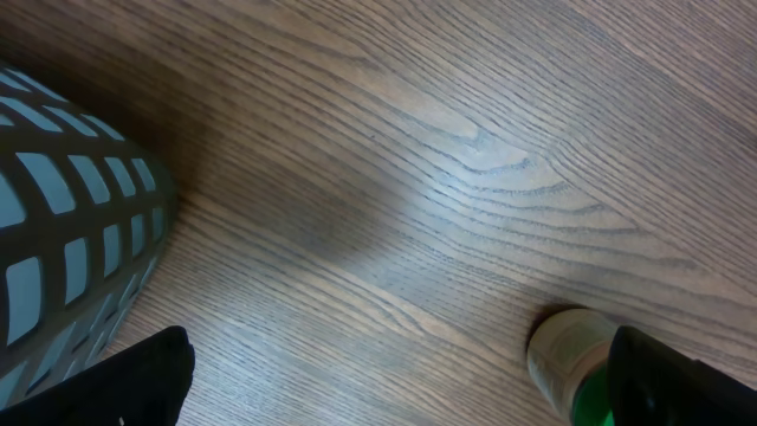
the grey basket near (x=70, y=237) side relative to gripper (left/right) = Left.
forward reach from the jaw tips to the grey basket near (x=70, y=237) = 0.031 meters.
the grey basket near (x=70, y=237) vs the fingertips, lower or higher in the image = Higher.
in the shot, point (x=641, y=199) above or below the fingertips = Above.
